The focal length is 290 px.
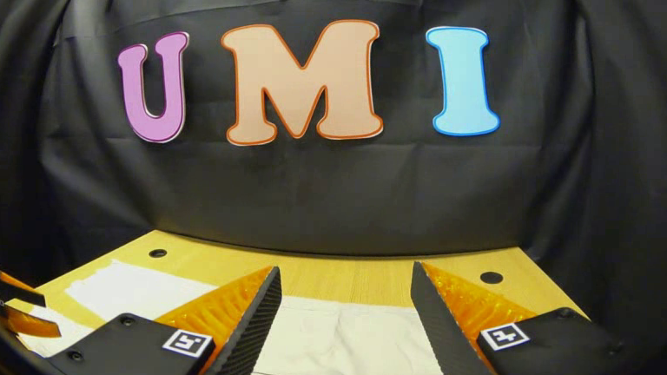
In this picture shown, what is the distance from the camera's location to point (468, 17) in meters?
0.489

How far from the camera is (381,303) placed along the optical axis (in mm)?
494

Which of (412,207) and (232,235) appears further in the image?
(232,235)

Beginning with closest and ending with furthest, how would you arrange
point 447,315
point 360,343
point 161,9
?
point 447,315, point 360,343, point 161,9

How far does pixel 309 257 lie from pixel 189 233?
360mm

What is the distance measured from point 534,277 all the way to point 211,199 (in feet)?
2.603

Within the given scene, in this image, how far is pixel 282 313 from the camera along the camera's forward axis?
1.548ft

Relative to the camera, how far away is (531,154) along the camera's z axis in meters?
0.536

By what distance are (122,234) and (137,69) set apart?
1.899 feet

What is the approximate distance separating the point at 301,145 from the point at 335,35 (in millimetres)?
287

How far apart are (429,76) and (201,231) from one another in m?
0.733

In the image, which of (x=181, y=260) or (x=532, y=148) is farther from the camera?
(x=181, y=260)

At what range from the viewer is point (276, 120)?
0.582 metres

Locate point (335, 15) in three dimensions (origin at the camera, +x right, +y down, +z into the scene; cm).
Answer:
(0.2, -42.7, 50.5)

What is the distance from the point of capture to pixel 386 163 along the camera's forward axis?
1.928 feet

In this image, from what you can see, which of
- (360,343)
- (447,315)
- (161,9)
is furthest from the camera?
(161,9)

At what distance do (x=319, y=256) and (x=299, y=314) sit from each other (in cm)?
23.3

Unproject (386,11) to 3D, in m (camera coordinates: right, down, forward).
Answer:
(0.119, -0.440, 0.497)

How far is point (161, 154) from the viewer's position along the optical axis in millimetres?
627

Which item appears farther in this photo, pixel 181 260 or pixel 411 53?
pixel 181 260

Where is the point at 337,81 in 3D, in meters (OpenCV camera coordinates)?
(0.007, -0.252, 0.547)

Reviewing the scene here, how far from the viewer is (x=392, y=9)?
0.495 m

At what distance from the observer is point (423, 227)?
2.020 feet
